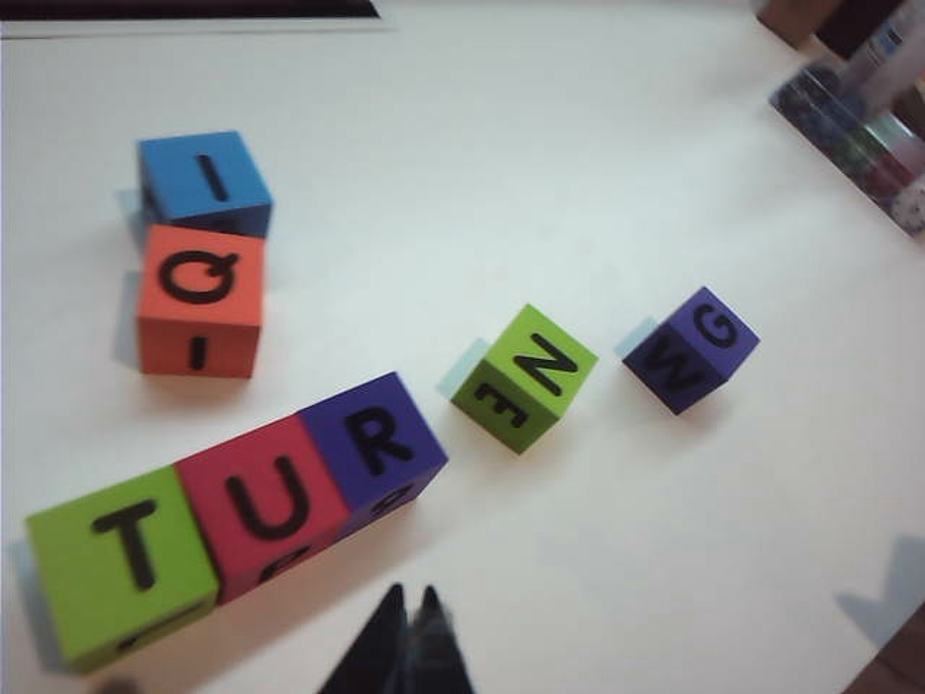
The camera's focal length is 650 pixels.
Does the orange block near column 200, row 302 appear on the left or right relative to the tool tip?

left

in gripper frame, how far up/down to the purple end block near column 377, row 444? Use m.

down 0.096 m

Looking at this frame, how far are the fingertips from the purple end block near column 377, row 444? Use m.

approx. 0.195 m

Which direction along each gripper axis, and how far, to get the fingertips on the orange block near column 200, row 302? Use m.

left 0.114 m, then down 0.044 m, then forward 0.199 m

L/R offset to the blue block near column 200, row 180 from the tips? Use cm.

left 12.9 cm

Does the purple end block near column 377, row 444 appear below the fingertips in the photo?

no

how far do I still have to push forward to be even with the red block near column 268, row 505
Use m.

approx. 0.130 m

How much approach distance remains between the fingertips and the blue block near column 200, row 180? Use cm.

approx. 25.9 cm

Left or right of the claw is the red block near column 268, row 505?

left

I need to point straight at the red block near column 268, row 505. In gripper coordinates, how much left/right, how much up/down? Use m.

left 0.073 m, then down 0.099 m

